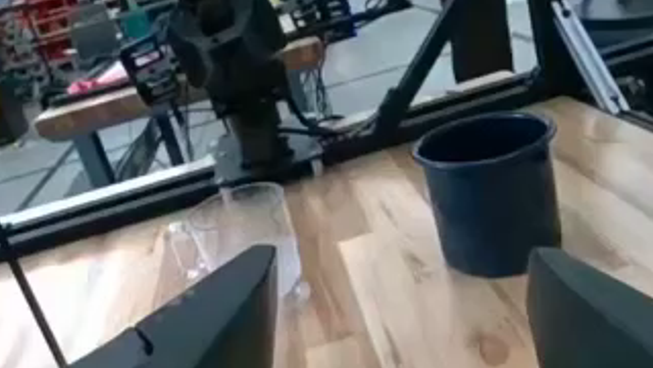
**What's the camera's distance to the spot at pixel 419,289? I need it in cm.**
Estimated at 47.7 cm.

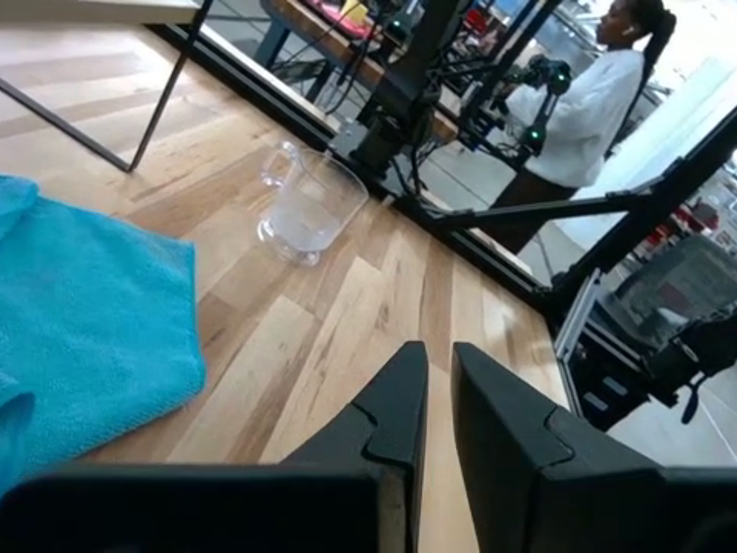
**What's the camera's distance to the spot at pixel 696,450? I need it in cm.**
Estimated at 277.2 cm.

